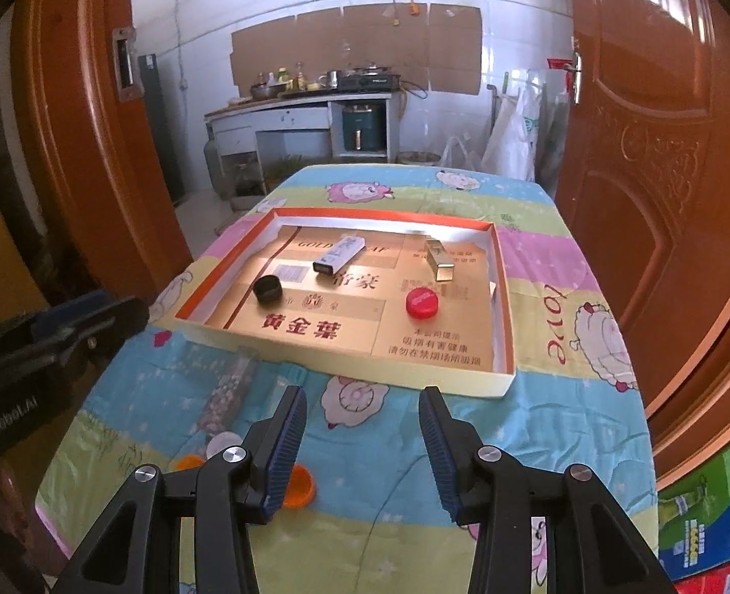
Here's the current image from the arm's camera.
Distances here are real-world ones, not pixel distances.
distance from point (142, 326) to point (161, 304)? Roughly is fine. 233 mm
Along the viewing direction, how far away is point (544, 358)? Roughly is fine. 241 mm
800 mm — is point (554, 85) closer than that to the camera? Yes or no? no
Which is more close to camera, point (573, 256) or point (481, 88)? point (573, 256)
